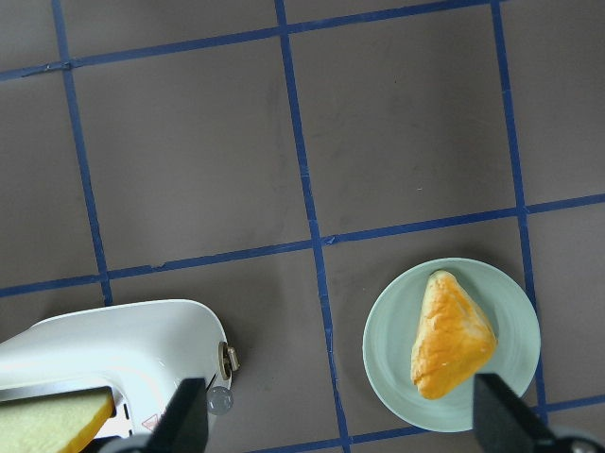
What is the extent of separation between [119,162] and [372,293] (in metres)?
0.323

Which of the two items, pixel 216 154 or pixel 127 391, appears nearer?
pixel 127 391

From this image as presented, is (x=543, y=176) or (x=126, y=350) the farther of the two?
(x=543, y=176)

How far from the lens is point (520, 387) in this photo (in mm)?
504

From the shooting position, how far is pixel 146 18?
477 mm

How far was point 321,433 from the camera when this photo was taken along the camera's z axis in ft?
1.698

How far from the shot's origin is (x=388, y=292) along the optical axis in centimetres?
49.4

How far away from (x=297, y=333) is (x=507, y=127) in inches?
13.23

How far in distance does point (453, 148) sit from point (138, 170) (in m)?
0.356

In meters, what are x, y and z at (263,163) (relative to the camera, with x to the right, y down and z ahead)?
(-0.051, -0.068, 0.493)

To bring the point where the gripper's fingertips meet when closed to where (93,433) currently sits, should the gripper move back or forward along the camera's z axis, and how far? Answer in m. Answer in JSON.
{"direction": "forward", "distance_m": 0.165}

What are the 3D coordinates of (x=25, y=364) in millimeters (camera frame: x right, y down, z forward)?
(-226, 113, 348)

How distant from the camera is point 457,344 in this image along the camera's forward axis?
0.465 metres

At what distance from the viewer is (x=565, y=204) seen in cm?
50.2

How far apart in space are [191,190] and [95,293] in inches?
6.38

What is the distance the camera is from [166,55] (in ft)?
1.577

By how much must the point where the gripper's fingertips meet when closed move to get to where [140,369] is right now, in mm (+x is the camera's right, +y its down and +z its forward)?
(-143, 55, 184)

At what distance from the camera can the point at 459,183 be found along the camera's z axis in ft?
1.635

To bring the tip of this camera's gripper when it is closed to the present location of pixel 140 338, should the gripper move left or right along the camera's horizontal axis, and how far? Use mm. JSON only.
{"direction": "left", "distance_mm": 152}

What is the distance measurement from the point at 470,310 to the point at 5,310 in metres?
0.525

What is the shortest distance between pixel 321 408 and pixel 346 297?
0.135 meters

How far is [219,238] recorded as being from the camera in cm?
49.8

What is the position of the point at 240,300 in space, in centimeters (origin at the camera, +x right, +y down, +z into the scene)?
(-7.8, 8.9, 50.4)

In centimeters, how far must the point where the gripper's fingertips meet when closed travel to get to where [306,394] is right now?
38.2
